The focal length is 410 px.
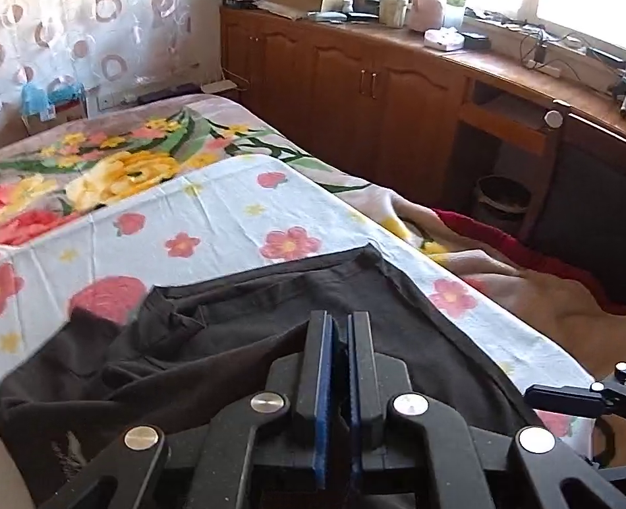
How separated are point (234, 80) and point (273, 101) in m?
0.313

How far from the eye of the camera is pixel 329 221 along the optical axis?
1.374 feet

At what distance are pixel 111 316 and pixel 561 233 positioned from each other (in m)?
0.824

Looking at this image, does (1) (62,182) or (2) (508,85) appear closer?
(1) (62,182)

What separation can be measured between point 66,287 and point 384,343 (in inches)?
10.97

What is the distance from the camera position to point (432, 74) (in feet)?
4.216

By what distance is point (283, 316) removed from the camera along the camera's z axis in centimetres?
31.1

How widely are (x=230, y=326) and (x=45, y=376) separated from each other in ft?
0.487

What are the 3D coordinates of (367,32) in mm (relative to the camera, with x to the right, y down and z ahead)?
(199, -850, 1423)

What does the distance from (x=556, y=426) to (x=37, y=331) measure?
415 mm

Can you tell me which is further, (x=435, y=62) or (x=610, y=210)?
(x=435, y=62)

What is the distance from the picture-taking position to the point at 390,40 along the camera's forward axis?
133.8cm

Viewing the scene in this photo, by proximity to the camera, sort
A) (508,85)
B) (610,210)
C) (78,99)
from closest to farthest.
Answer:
(610,210) < (508,85) < (78,99)

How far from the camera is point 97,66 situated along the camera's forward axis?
1623 millimetres

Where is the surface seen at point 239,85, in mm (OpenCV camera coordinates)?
(-395, -876, 2022)

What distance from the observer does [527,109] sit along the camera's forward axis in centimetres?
115.1

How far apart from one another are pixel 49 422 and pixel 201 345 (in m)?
0.123

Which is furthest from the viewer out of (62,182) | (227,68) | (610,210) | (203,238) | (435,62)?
(227,68)

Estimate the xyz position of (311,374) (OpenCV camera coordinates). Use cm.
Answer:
(-0.1, 2.6, 8.8)

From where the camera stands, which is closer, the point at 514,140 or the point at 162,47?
the point at 514,140

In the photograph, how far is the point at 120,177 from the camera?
967 millimetres

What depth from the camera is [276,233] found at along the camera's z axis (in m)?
0.401

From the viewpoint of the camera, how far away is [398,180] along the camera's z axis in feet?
5.274
